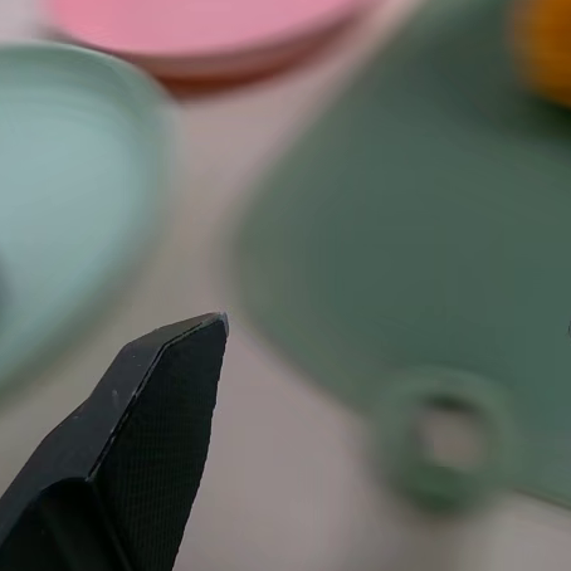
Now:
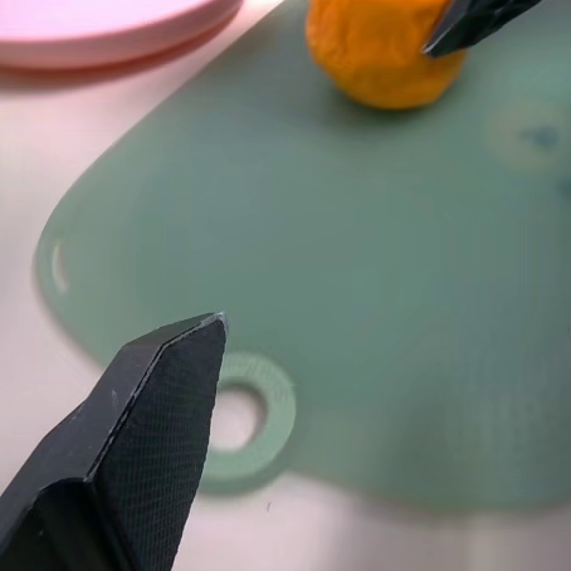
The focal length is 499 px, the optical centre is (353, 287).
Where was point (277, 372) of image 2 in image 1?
[489, 391]
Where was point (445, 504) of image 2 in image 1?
out of view
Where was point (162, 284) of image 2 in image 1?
[353, 296]
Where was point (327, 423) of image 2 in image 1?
[550, 447]
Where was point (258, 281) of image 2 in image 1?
[450, 293]
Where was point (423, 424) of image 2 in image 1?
out of view
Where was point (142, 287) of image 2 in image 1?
[333, 299]
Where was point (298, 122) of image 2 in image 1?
[461, 122]
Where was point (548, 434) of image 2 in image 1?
out of view
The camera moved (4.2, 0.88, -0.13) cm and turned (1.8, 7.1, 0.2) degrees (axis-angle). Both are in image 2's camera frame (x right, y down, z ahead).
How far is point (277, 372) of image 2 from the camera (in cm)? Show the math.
Same point in image 1: (489, 391)
Lens distortion: small
With the camera's turn undone = (489, 391) rotated by (-1.8, -7.1, -0.2) degrees = (425, 404)
Shift in x = 425 - 277 = 148 px
Pixels from centre = 425 - 353 = 72 px
Depth = (focal length * move right - pixels from centre * move ahead) / shift = (499 * 4.2 - 72 * (-0.13)) / 148 = (2095.8 - (-9.36)) / 148 = 2105.16 / 148 = 14.2 cm
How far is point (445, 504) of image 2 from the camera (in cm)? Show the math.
Same point in image 1: out of view, so can't triangulate
Depth: about 12.1 cm
